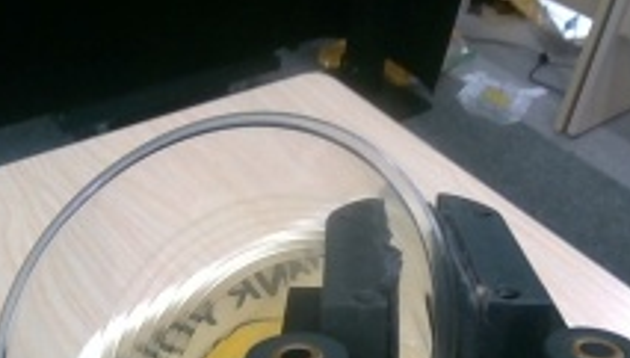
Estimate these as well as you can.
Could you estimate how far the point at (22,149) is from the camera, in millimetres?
About 1513mm
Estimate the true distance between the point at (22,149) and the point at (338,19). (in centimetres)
About 82.7cm
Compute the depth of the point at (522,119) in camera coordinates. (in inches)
About 70.5in
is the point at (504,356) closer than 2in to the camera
No
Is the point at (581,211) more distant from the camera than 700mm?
Yes
